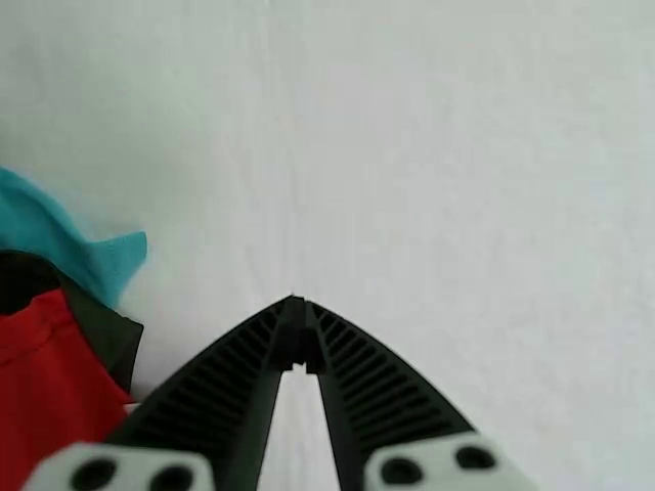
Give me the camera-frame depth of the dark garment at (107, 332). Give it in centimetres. 22.0
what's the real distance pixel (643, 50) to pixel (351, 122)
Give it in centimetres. 12.6
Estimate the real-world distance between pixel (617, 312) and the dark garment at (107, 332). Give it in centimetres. 23.6
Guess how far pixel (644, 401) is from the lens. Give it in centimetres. 21.7
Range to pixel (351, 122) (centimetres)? 20.8
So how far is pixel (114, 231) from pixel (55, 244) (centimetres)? 2.5
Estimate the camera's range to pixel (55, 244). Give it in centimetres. 21.5
